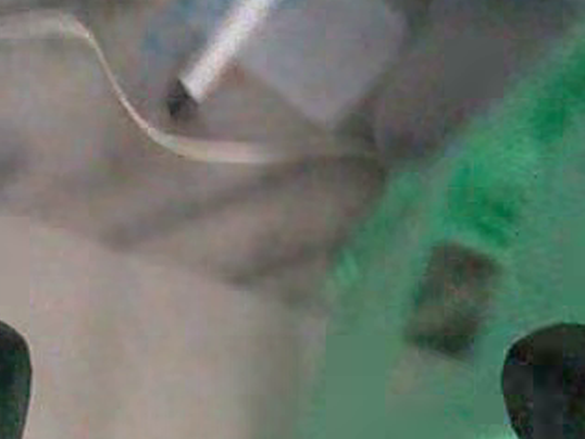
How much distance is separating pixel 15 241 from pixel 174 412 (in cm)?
21.5

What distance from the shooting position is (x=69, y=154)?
718 millimetres

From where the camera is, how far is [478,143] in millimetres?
455

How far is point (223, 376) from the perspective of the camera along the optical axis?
659mm

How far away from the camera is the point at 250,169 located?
2.501 feet

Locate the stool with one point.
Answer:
(541, 288)

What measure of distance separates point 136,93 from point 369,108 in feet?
0.81

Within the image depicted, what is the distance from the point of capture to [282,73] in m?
0.81

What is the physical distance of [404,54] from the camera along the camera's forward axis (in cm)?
84.4

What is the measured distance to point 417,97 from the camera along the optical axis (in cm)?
78.4

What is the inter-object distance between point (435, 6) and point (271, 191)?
25.4cm

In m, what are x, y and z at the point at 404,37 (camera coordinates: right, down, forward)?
(0.119, -0.195, 0.854)

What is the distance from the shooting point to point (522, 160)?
0.42 m

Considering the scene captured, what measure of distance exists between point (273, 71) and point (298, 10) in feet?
0.27

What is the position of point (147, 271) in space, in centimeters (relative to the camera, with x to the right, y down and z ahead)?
(-13.6, 4.8, 68.7)
